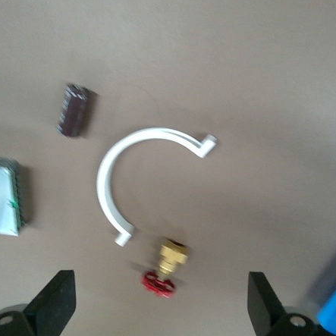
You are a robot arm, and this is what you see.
Question: From the tips of the fingers, how far forward along the approach axis is the white curved plastic clip @ [106, 178] (mm)?
Answer: Around 233 mm

Question: Based on this wrist cam shot, is the white curved plastic clip @ [106, 178] left of where the TCP is now? True or false?
Answer: True

Question: In the wrist cam, what up/down offset separates the end effector's pointing axis from the white curved plastic clip @ [106, 178] (mm)?
Answer: 39 mm up

